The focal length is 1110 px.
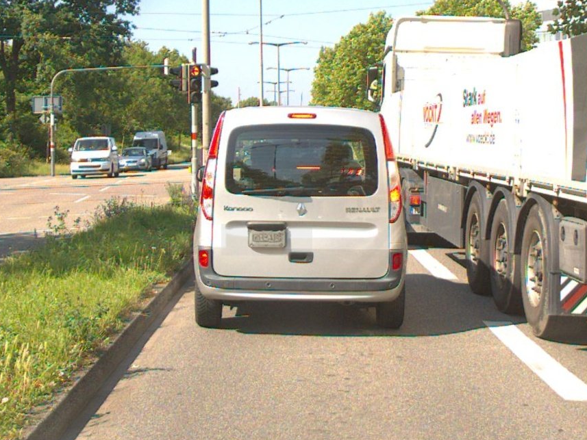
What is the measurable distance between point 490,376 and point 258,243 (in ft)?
7.48

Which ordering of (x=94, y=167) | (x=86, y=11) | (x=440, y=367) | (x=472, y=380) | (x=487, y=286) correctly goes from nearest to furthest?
1. (x=472, y=380)
2. (x=440, y=367)
3. (x=487, y=286)
4. (x=94, y=167)
5. (x=86, y=11)

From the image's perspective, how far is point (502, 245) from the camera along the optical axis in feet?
34.6

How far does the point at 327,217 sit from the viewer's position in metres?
8.78

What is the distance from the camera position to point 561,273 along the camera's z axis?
8.30 meters

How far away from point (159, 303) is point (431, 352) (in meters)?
2.62

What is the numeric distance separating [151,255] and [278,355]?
185 inches

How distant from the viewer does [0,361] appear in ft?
20.6

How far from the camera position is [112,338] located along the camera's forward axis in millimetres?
7691

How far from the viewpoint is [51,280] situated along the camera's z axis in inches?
387

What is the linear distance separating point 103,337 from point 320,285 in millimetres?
2009

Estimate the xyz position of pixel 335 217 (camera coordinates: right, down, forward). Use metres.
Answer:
(0.33, -0.02, 8.77)

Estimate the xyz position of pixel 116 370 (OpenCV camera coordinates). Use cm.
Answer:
(-114, 93, 723)

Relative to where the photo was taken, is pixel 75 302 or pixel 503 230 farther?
pixel 503 230

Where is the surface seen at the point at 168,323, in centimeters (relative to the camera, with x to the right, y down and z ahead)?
(-106, 83, 942)

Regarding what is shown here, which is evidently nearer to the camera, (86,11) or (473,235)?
(473,235)

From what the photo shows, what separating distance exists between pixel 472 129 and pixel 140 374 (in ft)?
17.8

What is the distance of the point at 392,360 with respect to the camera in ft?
27.0

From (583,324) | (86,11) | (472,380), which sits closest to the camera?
(472,380)

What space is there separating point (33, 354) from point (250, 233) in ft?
9.75

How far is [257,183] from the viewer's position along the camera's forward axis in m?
8.89

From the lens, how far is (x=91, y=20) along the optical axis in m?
75.9

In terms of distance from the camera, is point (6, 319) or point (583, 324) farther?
point (583, 324)
